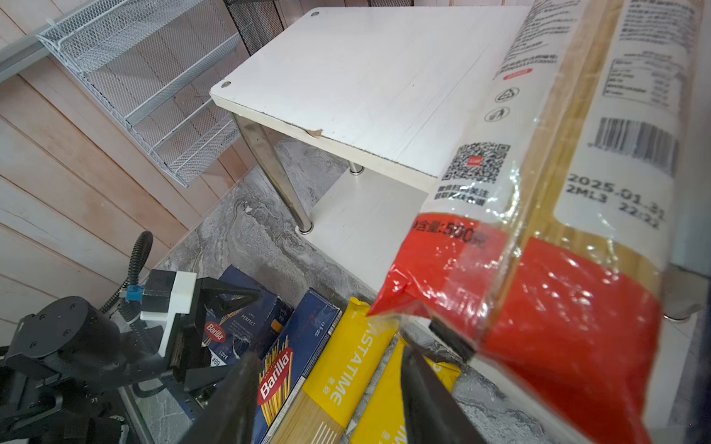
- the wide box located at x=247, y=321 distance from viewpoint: 44.0 centimeters
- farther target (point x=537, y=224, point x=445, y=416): point x=537, y=224
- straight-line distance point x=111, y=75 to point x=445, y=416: 72.6 centimeters
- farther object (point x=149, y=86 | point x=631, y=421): point x=149, y=86
